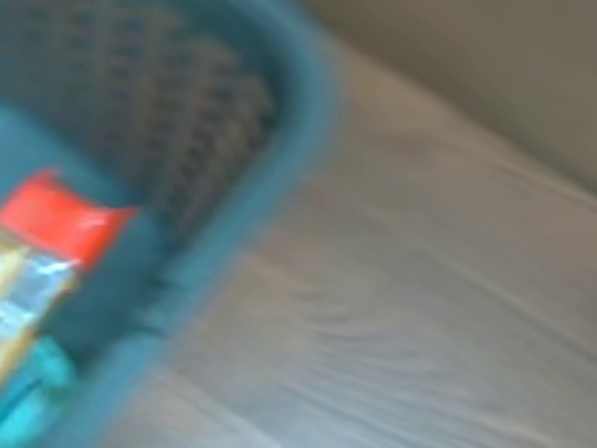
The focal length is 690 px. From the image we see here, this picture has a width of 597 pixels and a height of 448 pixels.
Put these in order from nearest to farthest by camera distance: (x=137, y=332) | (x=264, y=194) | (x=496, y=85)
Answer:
(x=137, y=332) → (x=264, y=194) → (x=496, y=85)

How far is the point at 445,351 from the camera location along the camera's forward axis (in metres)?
0.60

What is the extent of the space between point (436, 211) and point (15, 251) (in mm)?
377

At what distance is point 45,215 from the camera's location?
0.48m

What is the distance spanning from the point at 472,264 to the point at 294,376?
0.668ft

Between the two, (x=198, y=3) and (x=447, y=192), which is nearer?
(x=198, y=3)

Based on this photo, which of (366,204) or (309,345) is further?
(366,204)

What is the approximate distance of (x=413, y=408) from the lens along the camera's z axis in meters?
0.58

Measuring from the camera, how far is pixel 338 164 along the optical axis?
25.63 inches

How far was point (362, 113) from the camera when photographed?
68.2 cm

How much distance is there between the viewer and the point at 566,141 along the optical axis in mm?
693

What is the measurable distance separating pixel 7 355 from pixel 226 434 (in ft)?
0.57

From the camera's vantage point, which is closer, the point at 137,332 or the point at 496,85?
the point at 137,332

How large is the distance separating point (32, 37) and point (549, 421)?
51.2cm

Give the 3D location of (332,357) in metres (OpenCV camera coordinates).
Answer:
(0.027, 0.108, 0.575)

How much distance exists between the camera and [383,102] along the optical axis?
2.278ft

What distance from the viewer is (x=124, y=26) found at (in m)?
0.39

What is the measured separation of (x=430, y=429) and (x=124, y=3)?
40.4 cm

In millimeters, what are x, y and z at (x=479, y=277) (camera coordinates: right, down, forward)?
(165, 48, 642)

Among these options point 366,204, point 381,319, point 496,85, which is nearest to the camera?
point 381,319

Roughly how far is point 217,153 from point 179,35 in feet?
0.28

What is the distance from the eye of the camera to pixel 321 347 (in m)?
0.58

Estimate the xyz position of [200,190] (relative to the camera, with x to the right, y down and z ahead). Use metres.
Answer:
(-0.067, -0.024, 0.469)
